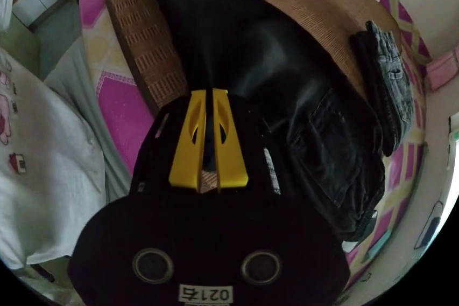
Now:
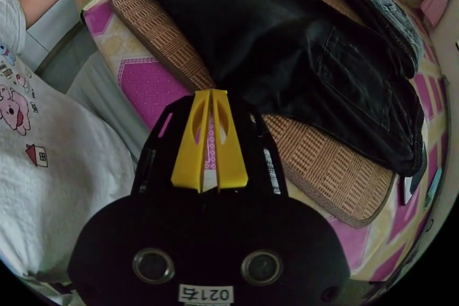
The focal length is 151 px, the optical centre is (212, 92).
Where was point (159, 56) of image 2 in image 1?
[139, 81]
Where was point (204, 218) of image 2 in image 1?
on the gripper
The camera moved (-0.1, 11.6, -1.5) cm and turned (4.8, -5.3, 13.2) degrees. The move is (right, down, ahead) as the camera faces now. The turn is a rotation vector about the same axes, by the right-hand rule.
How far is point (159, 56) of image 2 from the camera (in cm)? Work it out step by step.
Match in image 1: (139, 81)
Lens distortion: too large to triangulate
Depth ≈ 31.7 cm
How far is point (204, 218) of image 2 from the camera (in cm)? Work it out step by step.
Match in image 1: it moves with the camera, so can't triangulate
Depth ≈ 4.2 cm
